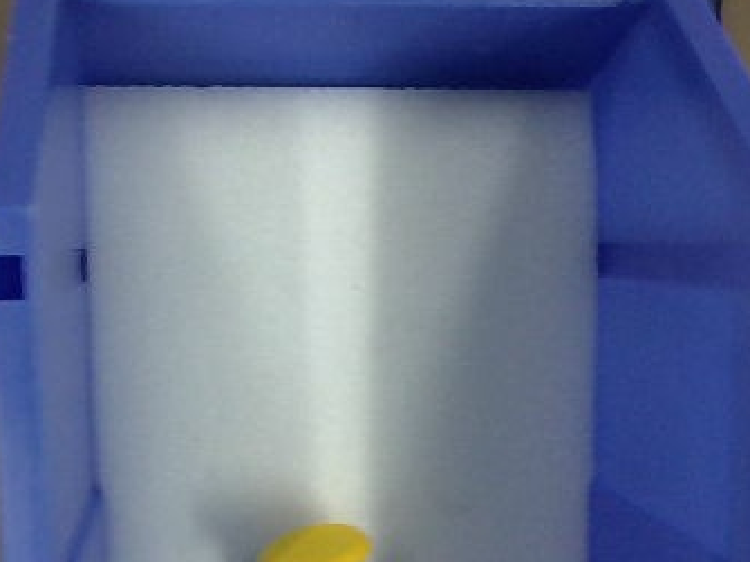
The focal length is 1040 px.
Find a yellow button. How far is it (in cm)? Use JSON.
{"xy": [314, 558], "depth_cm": 33.8}
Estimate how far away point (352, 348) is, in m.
0.355
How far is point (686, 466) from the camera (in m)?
0.303
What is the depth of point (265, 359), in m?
0.354
